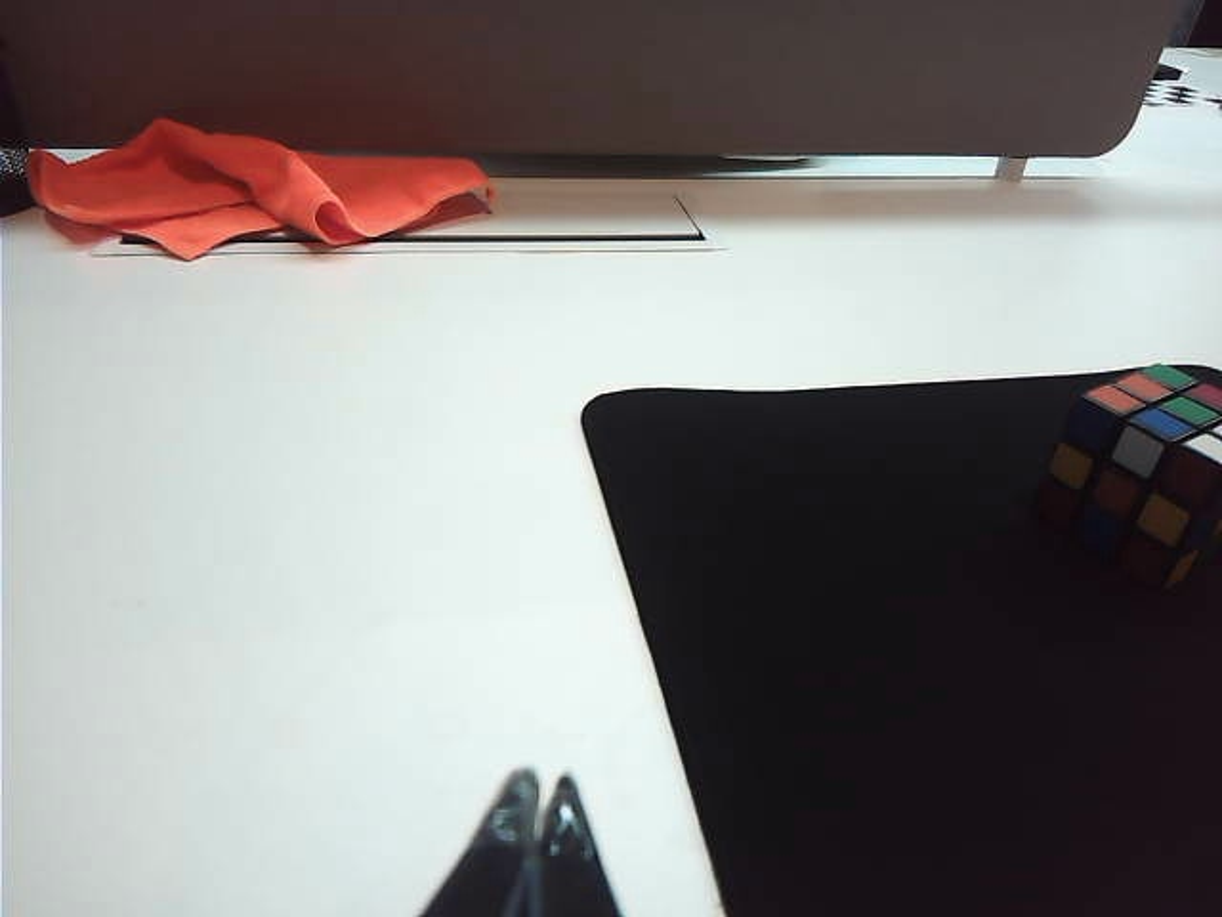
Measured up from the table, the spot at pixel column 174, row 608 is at 0.0 inches.
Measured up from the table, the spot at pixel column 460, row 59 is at 3.5 inches.
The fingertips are 5.2 inches off the table.
